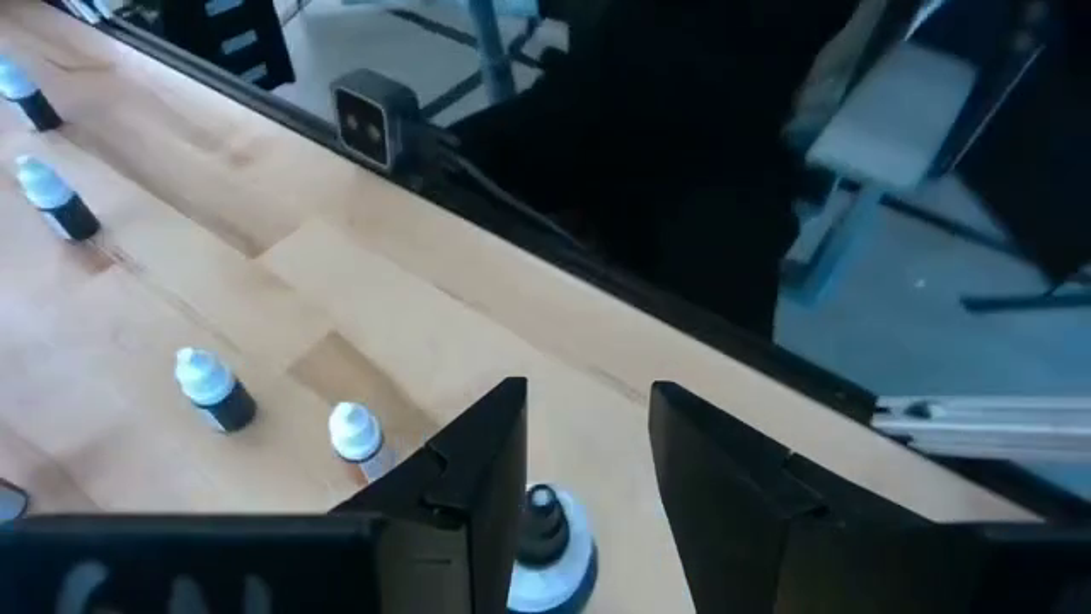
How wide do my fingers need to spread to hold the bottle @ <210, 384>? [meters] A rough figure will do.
0.02 m
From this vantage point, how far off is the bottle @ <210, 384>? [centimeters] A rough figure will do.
22 cm
